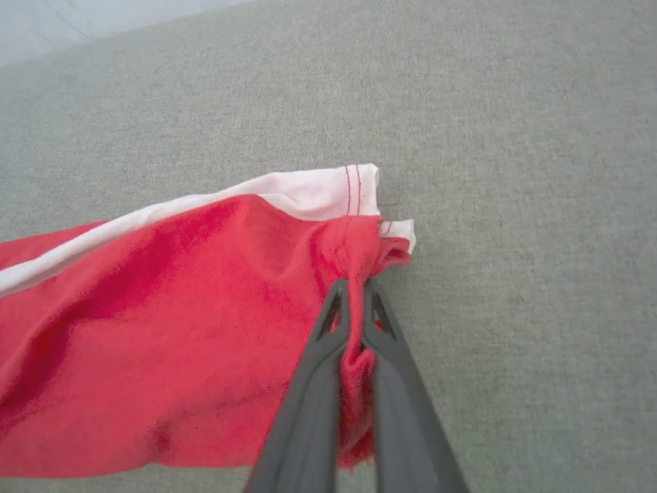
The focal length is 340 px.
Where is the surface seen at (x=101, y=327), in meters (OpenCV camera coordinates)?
(-0.102, 0.037, 0.159)

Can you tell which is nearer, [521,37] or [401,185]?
[401,185]

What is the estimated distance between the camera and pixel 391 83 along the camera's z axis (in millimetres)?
219

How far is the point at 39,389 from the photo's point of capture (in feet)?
0.523

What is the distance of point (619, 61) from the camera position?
0.620 ft

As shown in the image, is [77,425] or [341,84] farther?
[341,84]

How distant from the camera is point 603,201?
15.6 cm

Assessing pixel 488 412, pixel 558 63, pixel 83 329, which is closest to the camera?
pixel 488 412

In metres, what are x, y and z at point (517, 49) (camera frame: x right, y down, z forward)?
(0.123, -0.129, 0.209)

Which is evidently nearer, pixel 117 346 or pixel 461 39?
pixel 117 346

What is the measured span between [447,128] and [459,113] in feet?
0.046

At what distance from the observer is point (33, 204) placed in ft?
0.830

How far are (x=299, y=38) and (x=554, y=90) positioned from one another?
0.189m

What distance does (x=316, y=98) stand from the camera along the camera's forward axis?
0.228 m

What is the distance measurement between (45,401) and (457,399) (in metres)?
0.184

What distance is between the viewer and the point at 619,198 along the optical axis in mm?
155

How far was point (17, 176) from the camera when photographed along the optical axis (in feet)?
0.899

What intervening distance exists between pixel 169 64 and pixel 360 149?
20.4 cm

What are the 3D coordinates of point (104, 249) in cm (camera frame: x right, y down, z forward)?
(-10.1, 0.1, 16.0)

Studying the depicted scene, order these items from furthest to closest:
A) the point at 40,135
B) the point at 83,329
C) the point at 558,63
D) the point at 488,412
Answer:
the point at 40,135 → the point at 558,63 → the point at 83,329 → the point at 488,412

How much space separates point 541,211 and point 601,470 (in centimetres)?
11.4

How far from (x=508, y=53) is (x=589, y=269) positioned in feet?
0.494

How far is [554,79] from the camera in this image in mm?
192
